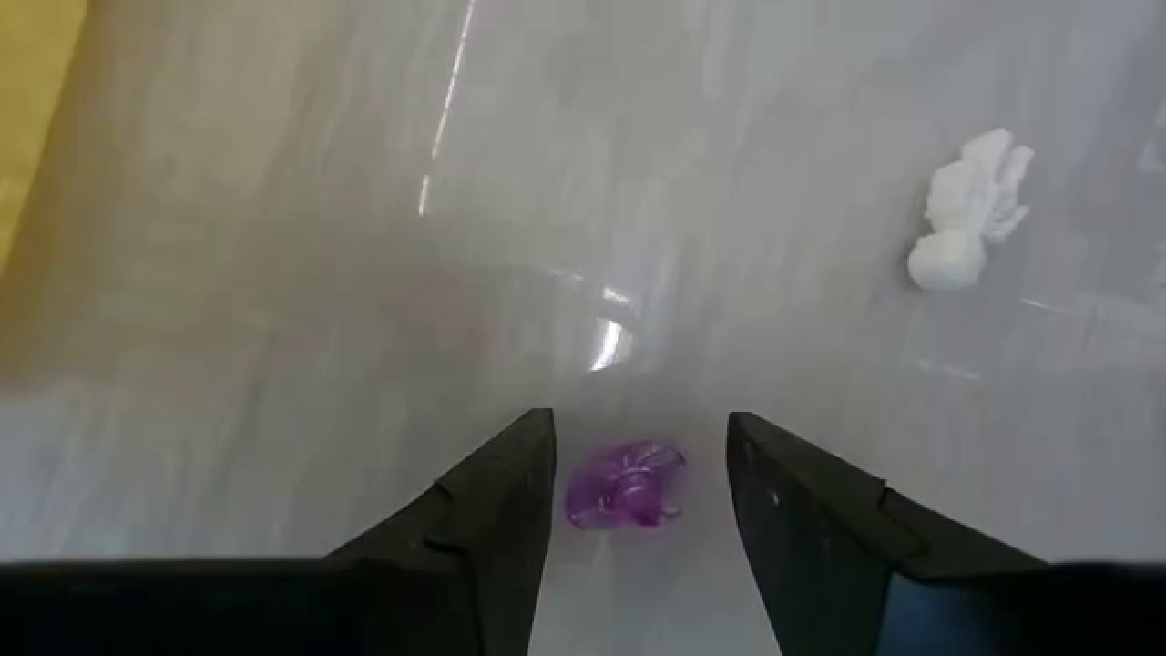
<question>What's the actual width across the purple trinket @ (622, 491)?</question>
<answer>0.8 inches</answer>
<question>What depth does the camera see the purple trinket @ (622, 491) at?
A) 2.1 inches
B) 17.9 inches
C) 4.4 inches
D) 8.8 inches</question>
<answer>C)</answer>
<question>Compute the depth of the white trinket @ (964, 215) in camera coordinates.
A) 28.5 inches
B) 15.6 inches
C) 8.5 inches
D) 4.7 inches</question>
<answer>D)</answer>
